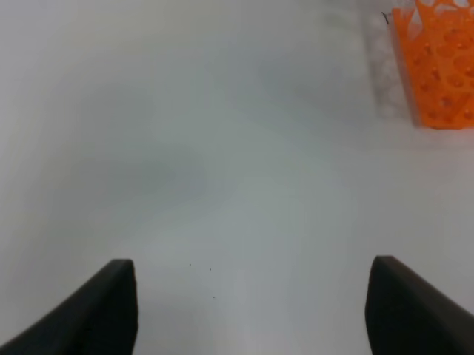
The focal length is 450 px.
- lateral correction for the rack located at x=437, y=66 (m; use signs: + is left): -0.18
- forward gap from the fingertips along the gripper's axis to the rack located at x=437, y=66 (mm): 336
